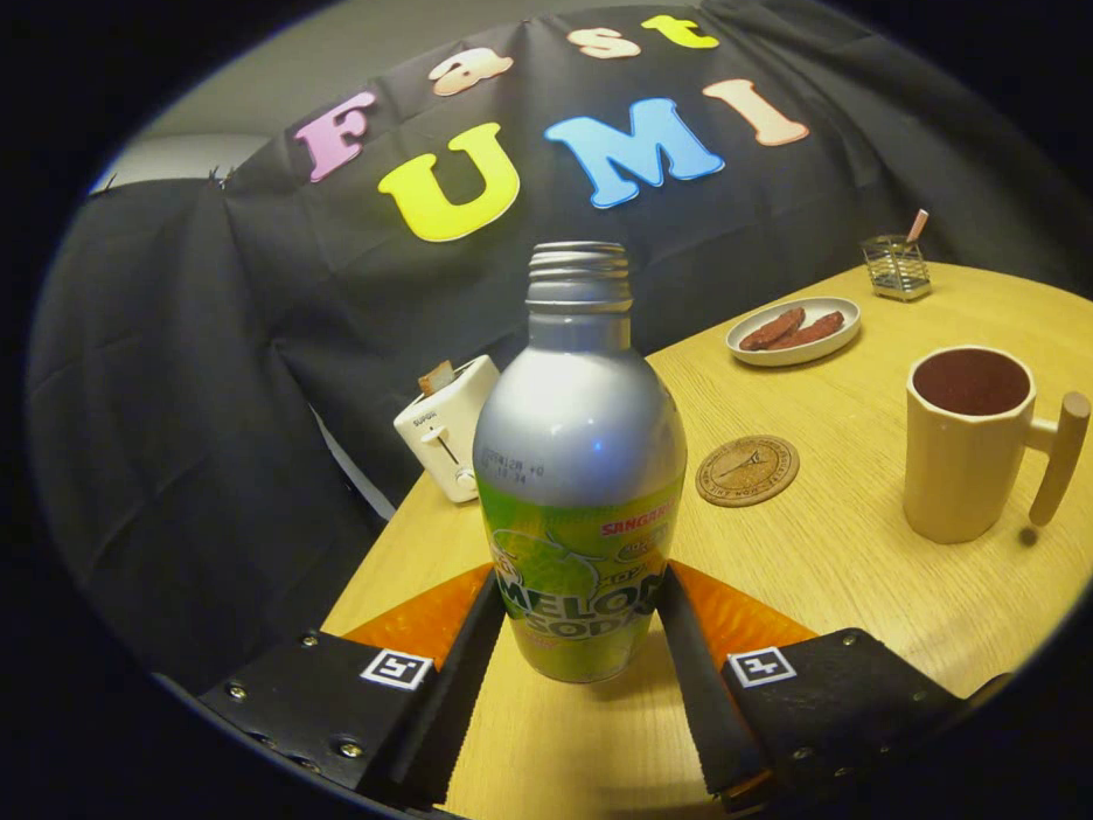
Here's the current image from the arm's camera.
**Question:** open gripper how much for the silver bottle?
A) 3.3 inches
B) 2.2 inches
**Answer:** B)

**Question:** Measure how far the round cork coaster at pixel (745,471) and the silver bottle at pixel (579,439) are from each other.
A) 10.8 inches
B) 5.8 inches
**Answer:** A)

